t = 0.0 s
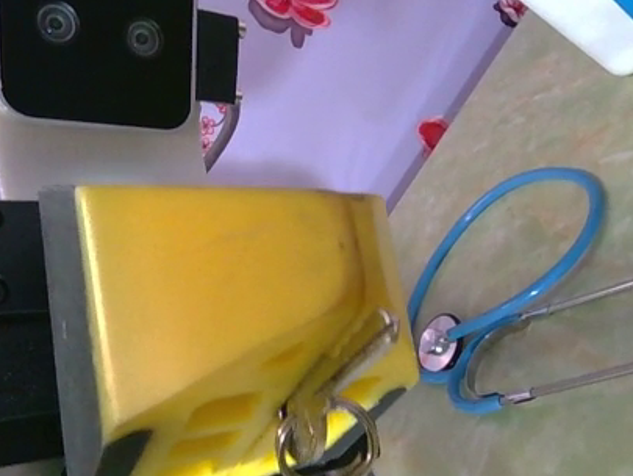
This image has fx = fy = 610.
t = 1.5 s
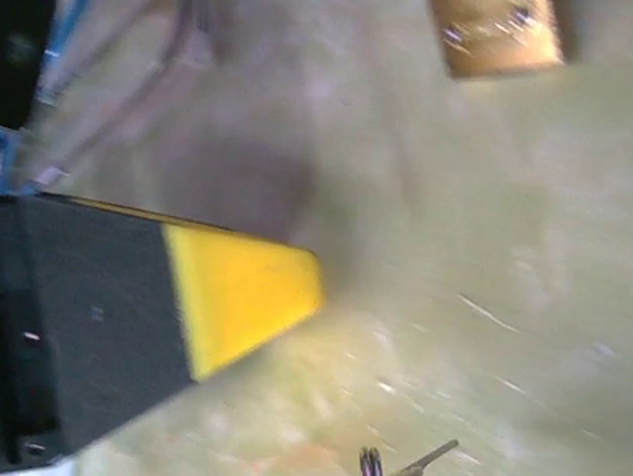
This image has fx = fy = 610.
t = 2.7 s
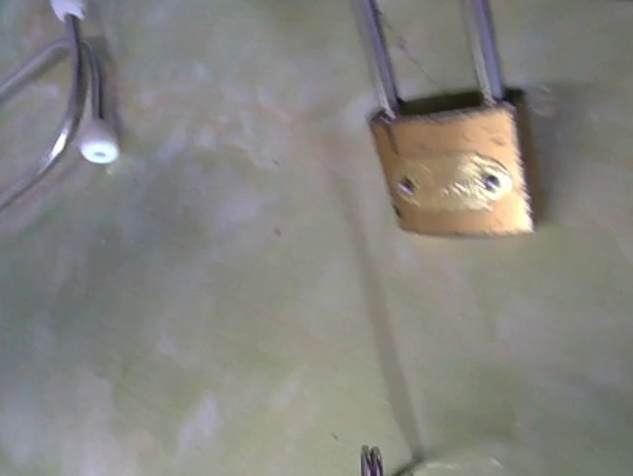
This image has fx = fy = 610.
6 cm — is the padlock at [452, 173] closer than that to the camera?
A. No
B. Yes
A. No
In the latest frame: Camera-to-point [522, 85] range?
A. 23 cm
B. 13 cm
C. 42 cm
B. 13 cm
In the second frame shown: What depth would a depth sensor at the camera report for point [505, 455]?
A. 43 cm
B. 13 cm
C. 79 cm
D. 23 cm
B. 13 cm
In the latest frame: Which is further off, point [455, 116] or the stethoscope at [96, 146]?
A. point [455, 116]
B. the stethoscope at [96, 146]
B. the stethoscope at [96, 146]
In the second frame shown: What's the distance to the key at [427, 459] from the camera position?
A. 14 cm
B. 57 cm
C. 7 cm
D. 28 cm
A. 14 cm
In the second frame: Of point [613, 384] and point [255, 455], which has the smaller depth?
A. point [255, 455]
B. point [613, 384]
B. point [613, 384]
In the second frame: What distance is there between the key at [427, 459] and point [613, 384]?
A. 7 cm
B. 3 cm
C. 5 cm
C. 5 cm
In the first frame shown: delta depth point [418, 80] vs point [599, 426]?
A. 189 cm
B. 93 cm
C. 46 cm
C. 46 cm
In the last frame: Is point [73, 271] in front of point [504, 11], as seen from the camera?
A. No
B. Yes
A. No
